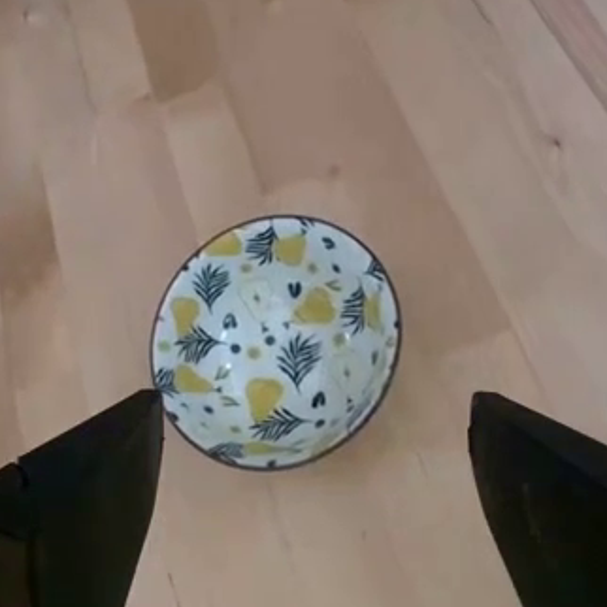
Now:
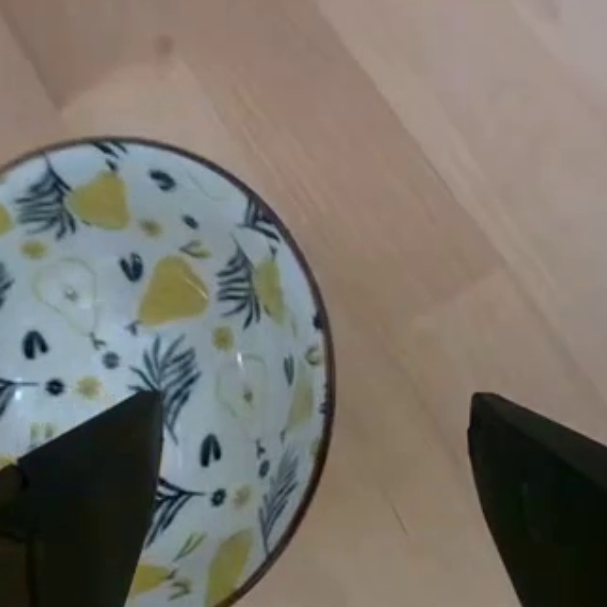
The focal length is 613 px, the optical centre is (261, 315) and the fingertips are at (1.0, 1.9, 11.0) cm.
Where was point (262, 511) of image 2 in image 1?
[346, 424]
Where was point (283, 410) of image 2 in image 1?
[366, 379]
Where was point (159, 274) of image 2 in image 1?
[309, 296]
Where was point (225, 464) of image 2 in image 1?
[326, 408]
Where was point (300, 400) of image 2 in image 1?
[376, 371]
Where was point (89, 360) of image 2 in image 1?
[257, 337]
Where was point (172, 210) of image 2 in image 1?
[328, 260]
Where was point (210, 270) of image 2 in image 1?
[340, 298]
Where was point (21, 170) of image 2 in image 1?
[256, 224]
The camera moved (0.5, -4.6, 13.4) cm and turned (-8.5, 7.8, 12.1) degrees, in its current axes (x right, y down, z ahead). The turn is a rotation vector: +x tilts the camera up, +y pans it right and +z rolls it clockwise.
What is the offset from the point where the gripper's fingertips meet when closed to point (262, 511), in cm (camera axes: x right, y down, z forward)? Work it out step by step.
In image 1: (346, 424)
Lens distortion: small
With the camera's turn undone = (346, 424) rotated by (8.5, -7.8, -12.1) degrees = (273, 321)
Parallax in y = 321 - 511 = -190 px
Pixels from centre = 321 - 315 = 6 px
Depth = (focal length * move down - pixels from centre * move ahead) / parallax = (613 * (-4.6) - 6 * 13.4) / (-190) = (-2819.8 - 80.4) / (-190) = -2900.2 / (-190) = 15.3 cm
Right of the camera = (x - centre x) * depth / focal length = (262 - 261) * 15.3 / 613 = 0.0 cm
Down from the camera = (y - centre y) * depth / focal length = (511 - 315) * 15.3 / 613 = 4.9 cm
From the fingertips = (right, down, depth) - fingertips = (0.0, 4.9, 15.3) - (1.0, 1.9, 11.0) = (-1.0, 3.0, 4.3) cm
Would the fingertips close on that exact spot? no
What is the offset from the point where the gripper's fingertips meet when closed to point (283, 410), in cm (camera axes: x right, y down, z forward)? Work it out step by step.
In image 1: (366, 379)
Lens distortion: small
With the camera's turn undone = (366, 379) rotated by (8.5, -7.8, -12.1) degrees = (283, 274)
Parallax in y = 274 - 410 = -136 px
Pixels from centre = 274 - 315 = -41 px
Depth = (focal length * move down - pixels from centre * move ahead) / parallax = (613 * (-4.6) - (-41) * 13.4) / (-136) = (-2819.8 - (-549.4)) / (-136) = -2270.4 / (-136) = 16.7 cm
Right of the camera = (x - centre x) * depth / focal length = (283 - 261) * 16.7 / 613 = 0.6 cm
Down from the camera = (y - centre y) * depth / focal length = (410 - 315) * 16.7 / 613 = 2.6 cm
From the fingertips = (right, down, depth) - fingertips = (0.6, 2.6, 16.7) - (1.0, 1.9, 11.0) = (-0.4, 0.7, 5.7) cm
Would the fingertips close on that exact spot? no
